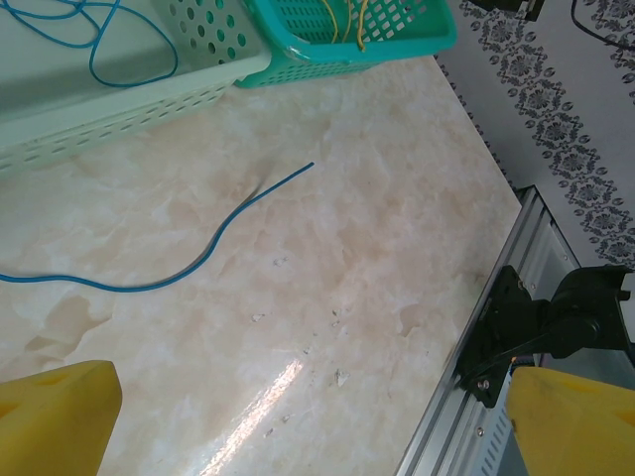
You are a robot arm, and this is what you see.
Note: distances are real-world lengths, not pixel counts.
1. What's the straight distance from the spot at pixel (53, 148) over to the spot at pixel (347, 257)? Reply in plain English.
The segment joining the spot at pixel (53, 148) and the spot at pixel (347, 257) has a length of 253 millimetres.
2. Distance from camera to the spot at pixel (611, 295): does it exceed 200 millimetres?
Yes.
3. Who is nearer to the camera, the spot at pixel (347, 257) or the spot at pixel (529, 114)? Reply in plain English.
Checking the spot at pixel (347, 257) against the spot at pixel (529, 114), the one with less depth is the spot at pixel (347, 257).
4. ok so the spot at pixel (53, 148) and the spot at pixel (397, 197), which one is further away from the camera in this shot
Reply in plain English.
Of the spot at pixel (53, 148) and the spot at pixel (397, 197), the one sitting further away is the spot at pixel (397, 197).
5. Report the depth value at the spot at pixel (168, 295). Reply in plain English.
The distance between the lens and the spot at pixel (168, 295) is 272 millimetres.
6. Find the distance between the spot at pixel (168, 295) and the spot at pixel (529, 114). Reply in plain English.
distance from the spot at pixel (168, 295) to the spot at pixel (529, 114) is roughly 622 millimetres
7. Work out how far the spot at pixel (339, 117) is from the camera's viewpoint. Reply in plain English.
The range from the camera to the spot at pixel (339, 117) is 424 millimetres.
